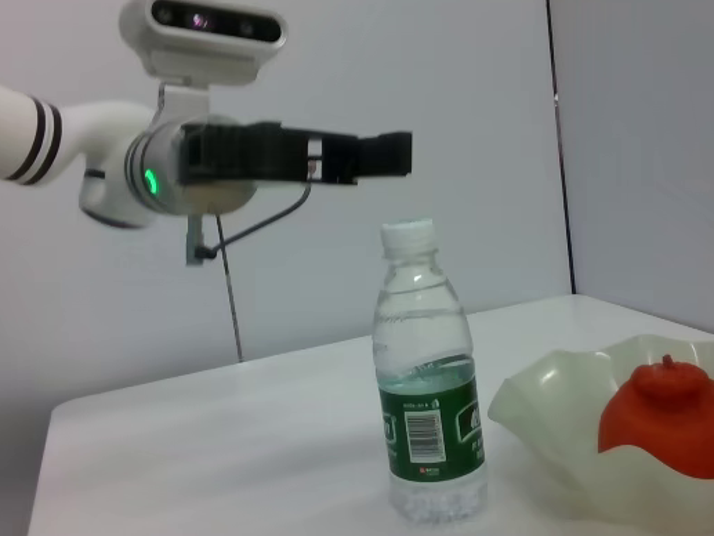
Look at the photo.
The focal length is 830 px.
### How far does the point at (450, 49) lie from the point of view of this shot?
0.925 m

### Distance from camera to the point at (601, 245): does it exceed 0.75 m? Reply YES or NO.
YES

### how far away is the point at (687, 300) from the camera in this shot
0.816 m

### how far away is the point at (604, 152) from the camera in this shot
0.898 m

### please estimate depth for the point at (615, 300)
0.935 m

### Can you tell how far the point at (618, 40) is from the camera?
0.836 m

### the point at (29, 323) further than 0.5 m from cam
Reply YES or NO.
YES

